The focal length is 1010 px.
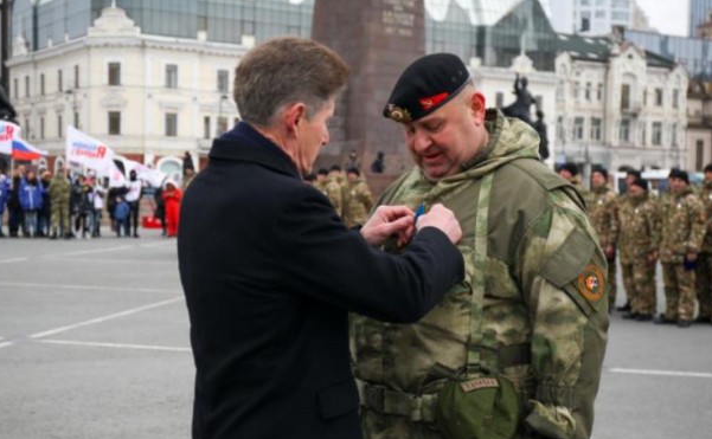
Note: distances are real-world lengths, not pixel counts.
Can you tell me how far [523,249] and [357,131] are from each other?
62.4ft

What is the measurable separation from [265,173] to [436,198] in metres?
0.68

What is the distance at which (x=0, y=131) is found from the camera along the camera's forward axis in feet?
82.1

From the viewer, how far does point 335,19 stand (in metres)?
21.6

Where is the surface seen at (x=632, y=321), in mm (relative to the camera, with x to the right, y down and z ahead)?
(3374, 1246, 12369)

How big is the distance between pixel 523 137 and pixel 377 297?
861 mm

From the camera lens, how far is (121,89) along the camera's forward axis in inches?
2743

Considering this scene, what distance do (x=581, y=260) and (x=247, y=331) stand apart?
938 millimetres

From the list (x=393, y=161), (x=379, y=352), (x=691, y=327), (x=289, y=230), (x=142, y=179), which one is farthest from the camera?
(x=142, y=179)

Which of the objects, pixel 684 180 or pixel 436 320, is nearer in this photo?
pixel 436 320

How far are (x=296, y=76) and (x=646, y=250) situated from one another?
11008mm

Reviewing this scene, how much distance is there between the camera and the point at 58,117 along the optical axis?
7594 cm

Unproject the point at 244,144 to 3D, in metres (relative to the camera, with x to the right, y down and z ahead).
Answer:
(-0.28, -0.19, 2.56)

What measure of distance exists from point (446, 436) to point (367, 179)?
18.7 meters

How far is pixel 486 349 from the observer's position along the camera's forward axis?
2.79m

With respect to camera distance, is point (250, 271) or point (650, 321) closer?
point (250, 271)

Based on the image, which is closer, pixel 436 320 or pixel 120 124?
pixel 436 320

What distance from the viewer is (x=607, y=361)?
892 cm

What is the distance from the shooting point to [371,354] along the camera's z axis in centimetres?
295

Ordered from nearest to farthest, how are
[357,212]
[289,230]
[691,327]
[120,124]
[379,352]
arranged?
[289,230] < [379,352] < [691,327] < [357,212] < [120,124]

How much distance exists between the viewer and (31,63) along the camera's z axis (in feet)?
258

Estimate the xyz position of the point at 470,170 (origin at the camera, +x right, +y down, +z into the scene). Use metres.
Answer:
(0.33, -0.14, 2.91)

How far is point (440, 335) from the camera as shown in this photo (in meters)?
2.81
